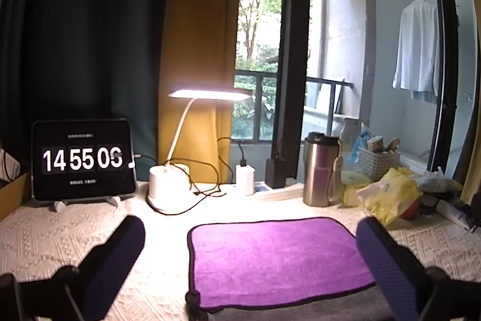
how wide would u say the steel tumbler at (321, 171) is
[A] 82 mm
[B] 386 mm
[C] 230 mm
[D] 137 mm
[A]
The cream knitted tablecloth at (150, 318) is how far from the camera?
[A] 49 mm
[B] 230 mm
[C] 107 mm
[B]
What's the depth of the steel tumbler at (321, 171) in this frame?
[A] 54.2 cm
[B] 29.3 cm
[A]
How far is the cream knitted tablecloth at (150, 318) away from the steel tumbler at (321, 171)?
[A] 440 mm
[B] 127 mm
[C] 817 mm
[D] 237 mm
[A]
